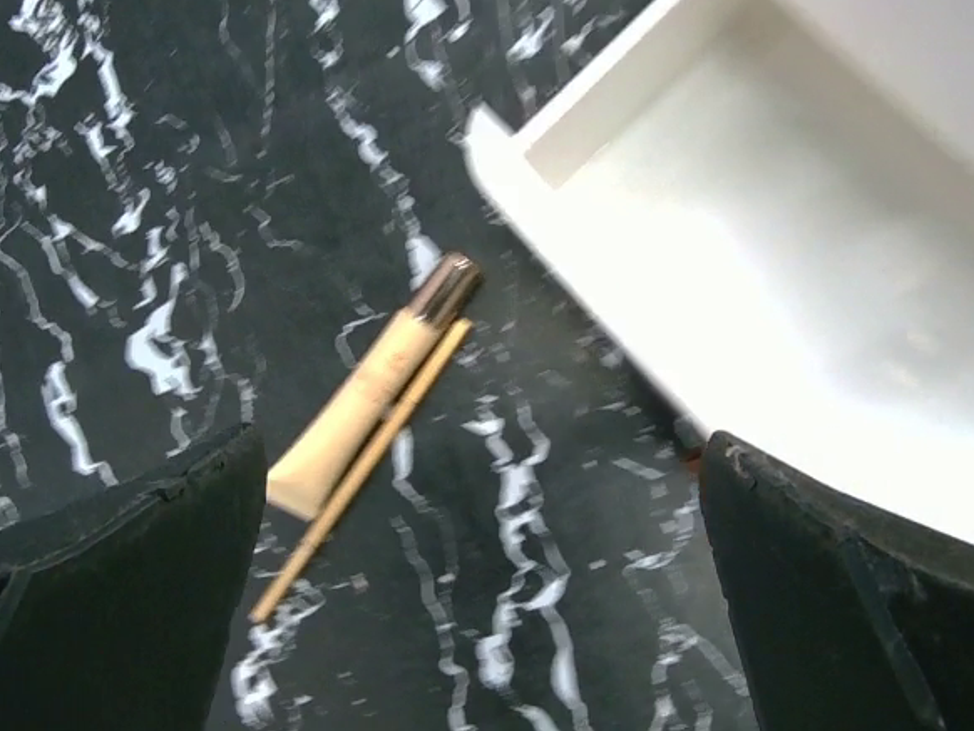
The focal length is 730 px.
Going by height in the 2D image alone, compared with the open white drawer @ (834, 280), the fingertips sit lower.
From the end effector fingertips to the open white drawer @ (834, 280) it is 18.5 cm.
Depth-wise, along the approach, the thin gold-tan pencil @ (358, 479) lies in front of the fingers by 6.7 cm.
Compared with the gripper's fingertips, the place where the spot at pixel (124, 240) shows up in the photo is higher.
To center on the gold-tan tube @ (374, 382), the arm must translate left.
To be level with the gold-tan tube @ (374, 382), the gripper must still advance 9.0 cm.
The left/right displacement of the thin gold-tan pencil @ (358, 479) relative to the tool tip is 5.2 cm to the left.
